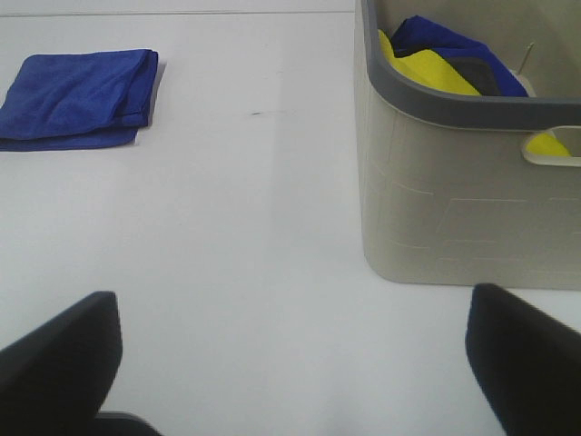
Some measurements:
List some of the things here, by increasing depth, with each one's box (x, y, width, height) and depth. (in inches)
- beige plastic bin: [355, 0, 226, 289]; 11.3 in
- yellow cloth: [379, 30, 192, 127]; 18.1 in
- folded blue cloth: [0, 49, 158, 102]; 21.0 in
- dark blue cloth: [390, 15, 137, 82]; 21.5 in

